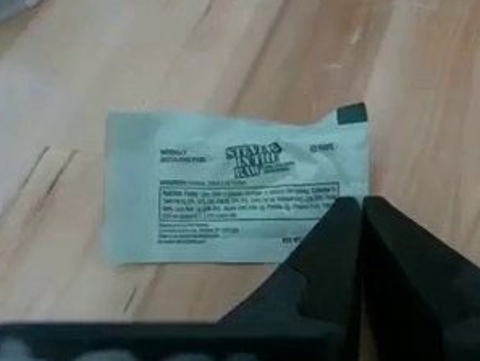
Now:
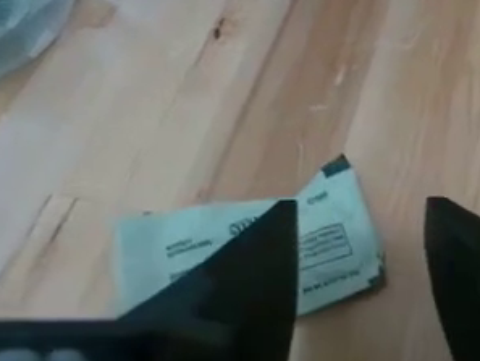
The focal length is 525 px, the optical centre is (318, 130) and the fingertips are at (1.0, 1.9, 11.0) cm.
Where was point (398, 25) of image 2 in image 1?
out of view
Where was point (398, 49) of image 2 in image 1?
[417, 9]
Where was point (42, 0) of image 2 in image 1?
out of view
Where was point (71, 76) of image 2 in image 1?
[71, 27]
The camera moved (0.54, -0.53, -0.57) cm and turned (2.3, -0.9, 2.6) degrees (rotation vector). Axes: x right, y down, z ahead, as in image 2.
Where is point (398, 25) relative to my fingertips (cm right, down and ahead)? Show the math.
Same point in image 1: out of view, so can't triangulate
Estimated depth ≈ 15.5 cm
Right of the camera = (x - centre x) × depth / focal length = (398 - 318) × 15.5 / 525 = 2.4 cm
Down from the camera = (y - centre y) × depth / focal length = (25 - 130) × 15.5 / 525 = -3.1 cm
From the fingertips = (right, down, depth) - fingertips = (2.4, -3.1, 15.5) - (1.0, 1.9, 11.0) = (1.4, -5.0, 4.5) cm
Is that point where the fingertips would close? no
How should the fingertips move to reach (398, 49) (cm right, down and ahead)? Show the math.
Same point in image 1: (417, 9)
Lens distortion: small
Corrected for the turn = (417, 9) rotated by (-2.3, 0.9, -2.6) degrees = (420, 26)
Shift in y = 26 - 49 = -23 px
Pixels from centre = 26 - 130 = -104 px
Depth = (focal length × move down - pixels from centre × move ahead) / shift = (525 × (-0.53) - (-104) × (-0.57)) / (-23) = (-278.25 - 59.28) / (-23) = -337.53 / (-23) = 14.7 cm
Right of the camera = (x - centre x) × depth / focal length = (398 - 318) × 14.7 / 525 = 2.2 cm
Down from the camera = (y - centre y) × depth / focal length = (49 - 130) × 14.7 / 525 = -2.3 cm
From the fingertips = (right, down, depth) - fingertips = (2.2, -2.3, 14.7) - (1.0, 1.9, 11.0) = (1.2, -4.2, 3.7) cm
Is that point where the fingertips would close? no
